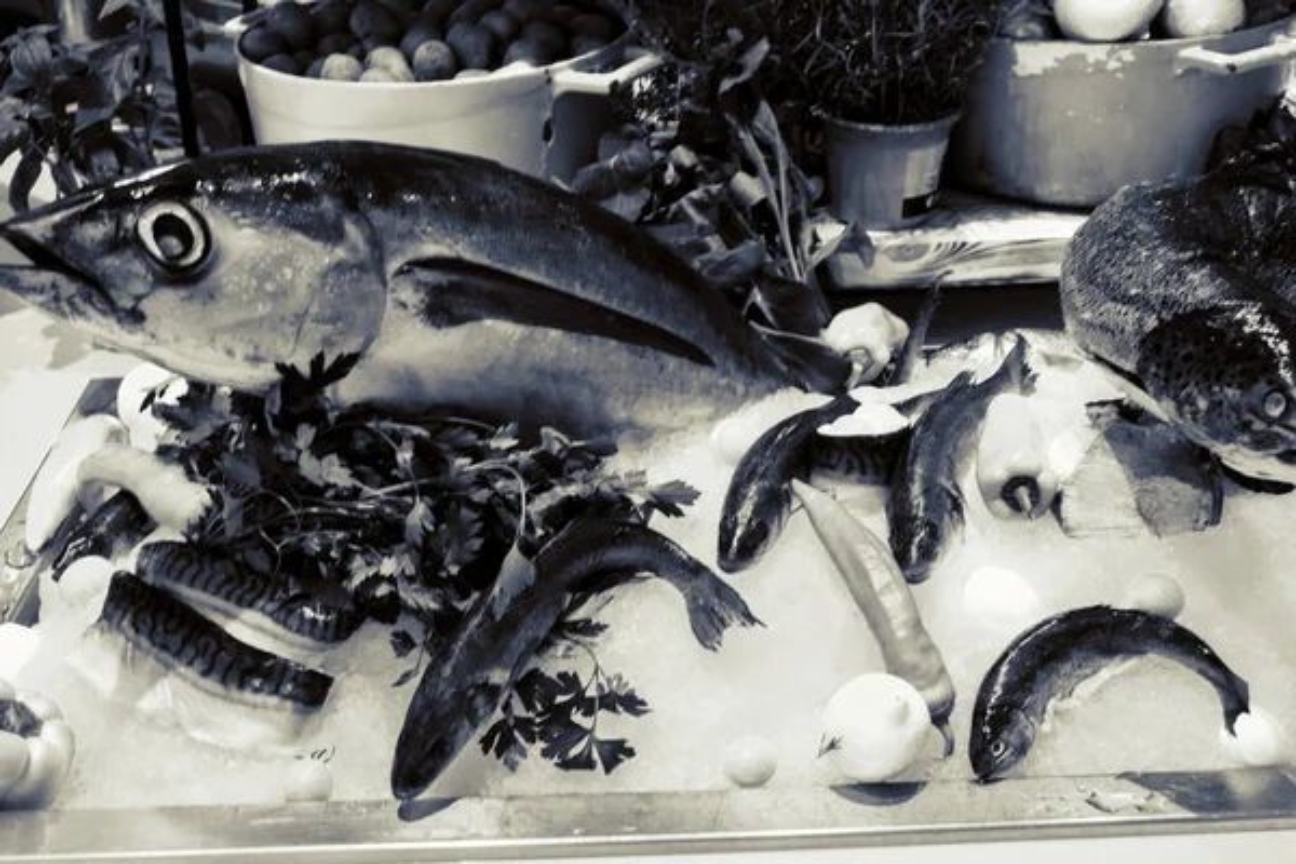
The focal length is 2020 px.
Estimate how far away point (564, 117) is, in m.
1.927
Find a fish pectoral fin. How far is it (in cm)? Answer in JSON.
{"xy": [528, 307], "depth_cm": 145.3}
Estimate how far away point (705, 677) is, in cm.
139.6
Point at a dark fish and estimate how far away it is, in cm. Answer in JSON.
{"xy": [530, 623], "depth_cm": 137.3}
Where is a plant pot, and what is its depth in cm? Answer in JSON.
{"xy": [884, 171], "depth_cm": 202.1}
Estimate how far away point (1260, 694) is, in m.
1.374
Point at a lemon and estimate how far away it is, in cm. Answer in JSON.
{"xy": [875, 726], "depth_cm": 129.9}
